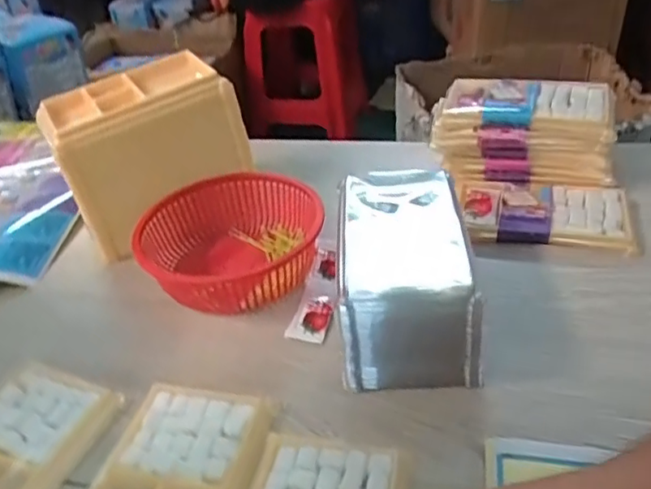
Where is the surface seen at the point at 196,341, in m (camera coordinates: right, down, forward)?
(-0.084, 0.064, 0.403)

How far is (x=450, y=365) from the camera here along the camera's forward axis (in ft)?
1.143

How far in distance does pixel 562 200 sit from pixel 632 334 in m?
0.135

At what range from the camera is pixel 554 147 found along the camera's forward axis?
503mm

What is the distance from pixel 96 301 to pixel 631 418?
375 millimetres

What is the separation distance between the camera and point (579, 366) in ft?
1.193

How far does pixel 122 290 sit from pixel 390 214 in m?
0.216

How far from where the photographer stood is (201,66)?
50.9 cm

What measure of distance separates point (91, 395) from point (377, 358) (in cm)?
17.3

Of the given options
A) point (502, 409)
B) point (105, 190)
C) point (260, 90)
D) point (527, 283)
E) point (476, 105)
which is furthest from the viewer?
point (260, 90)

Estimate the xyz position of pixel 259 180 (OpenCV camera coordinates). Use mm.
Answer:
(-55, -53, 512)

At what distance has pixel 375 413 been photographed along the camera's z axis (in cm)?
34.9

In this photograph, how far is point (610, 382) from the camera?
352mm

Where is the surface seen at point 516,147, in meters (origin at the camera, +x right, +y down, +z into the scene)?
(0.160, -0.081, 0.515)

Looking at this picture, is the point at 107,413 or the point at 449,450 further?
the point at 107,413

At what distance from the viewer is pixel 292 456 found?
12.59 inches

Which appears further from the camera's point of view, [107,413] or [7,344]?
[7,344]

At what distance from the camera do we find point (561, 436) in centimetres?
32.2

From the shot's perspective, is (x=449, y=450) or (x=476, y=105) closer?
(x=449, y=450)

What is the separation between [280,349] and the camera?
0.401m

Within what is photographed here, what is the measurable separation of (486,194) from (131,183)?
0.291m

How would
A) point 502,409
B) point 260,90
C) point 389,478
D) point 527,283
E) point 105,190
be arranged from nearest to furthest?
point 389,478
point 502,409
point 527,283
point 105,190
point 260,90

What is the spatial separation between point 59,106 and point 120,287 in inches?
6.16
